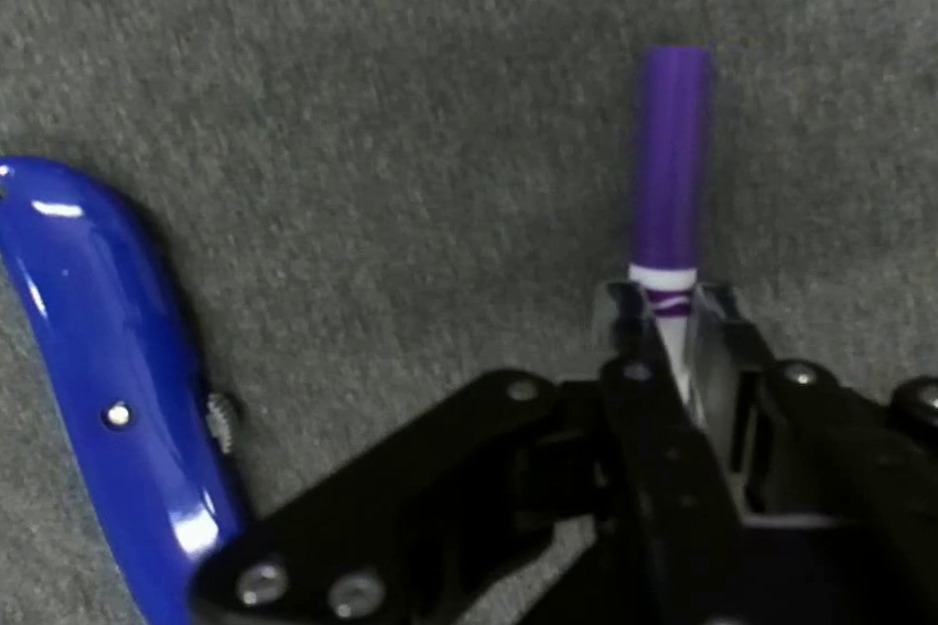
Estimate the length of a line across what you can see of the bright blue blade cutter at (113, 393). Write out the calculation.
True size: about 3.1 cm
Opposite edges: (59, 414), (201, 360)
Apparent size = sqrt((201 - 59)^2 + (414 - 360)^2) = 152 px
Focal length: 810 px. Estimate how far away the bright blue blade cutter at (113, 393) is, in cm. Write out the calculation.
Depth = focal length * true size / apparent size = 810 * 3.1 / 152 = 16.5 cm
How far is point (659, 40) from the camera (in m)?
0.170
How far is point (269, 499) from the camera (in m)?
0.192
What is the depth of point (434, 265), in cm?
18.0
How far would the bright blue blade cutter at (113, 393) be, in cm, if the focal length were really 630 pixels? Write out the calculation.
Depth = focal length * true size / apparent size = 630 * 3.1 / 152 = 12.8 cm
